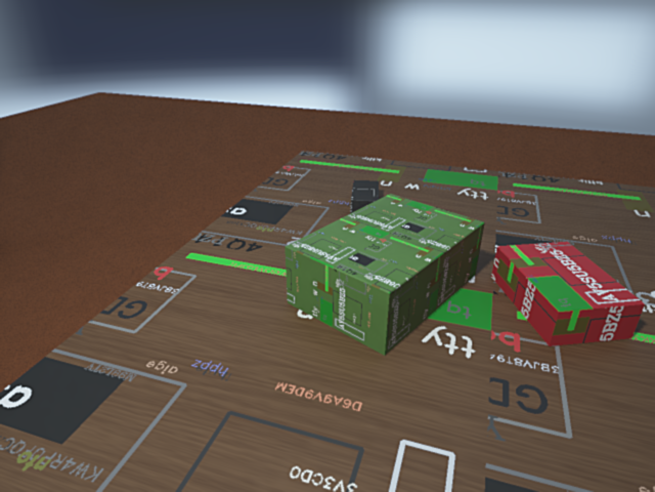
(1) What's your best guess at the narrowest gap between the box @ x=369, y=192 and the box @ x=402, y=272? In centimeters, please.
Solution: 7.5cm
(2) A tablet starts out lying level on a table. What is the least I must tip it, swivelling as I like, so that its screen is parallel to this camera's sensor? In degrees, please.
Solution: 62°
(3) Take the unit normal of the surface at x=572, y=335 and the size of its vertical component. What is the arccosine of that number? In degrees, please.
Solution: 90°
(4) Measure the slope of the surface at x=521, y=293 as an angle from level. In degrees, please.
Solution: 90°
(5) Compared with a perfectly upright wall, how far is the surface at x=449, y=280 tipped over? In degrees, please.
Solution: 0°
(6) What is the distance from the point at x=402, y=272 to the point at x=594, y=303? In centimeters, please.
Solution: 16.3cm
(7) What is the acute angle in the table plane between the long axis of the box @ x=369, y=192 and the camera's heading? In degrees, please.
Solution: 5°
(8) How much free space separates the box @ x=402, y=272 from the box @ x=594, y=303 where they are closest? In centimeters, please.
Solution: 1.6cm
